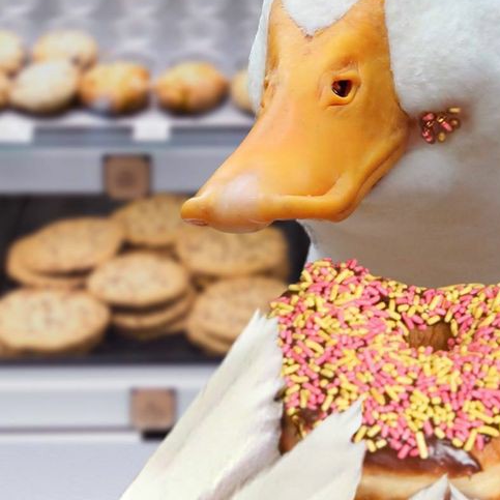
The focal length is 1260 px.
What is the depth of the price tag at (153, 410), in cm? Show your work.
Edge pixels: (129, 410), (177, 410)
True size ≈ 8.2 cm
Size in pixels = 177 - 129 = 48 px
Depth = focal length * true size / size in pixels = 1260 * 8.2 / 48 = 215.2 cm
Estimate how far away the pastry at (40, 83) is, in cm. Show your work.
Edge pixels: (11, 86), (78, 86)
True size ≈ 11.8 cm
Size in pixels = 78 - 11 = 67 px
Depth = focal length * true size / size in pixels = 1260 * 11.8 / 67 = 221.9 cm
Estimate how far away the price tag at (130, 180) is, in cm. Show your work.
Edge pixels: (102, 177), (151, 177)
True size ≈ 8.5 cm
Size in pixels = 151 - 102 = 49 px
Depth = focal length * true size / size in pixels = 1260 * 8.5 / 49 = 218.6 cm
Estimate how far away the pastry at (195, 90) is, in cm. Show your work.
Edge pixels: (153, 87), (229, 87)
True size ≈ 13.5 cm
Size in pixels = 229 - 153 = 76 px
Depth = focal length * true size / size in pixels = 1260 * 13.5 / 76 = 223.8 cm
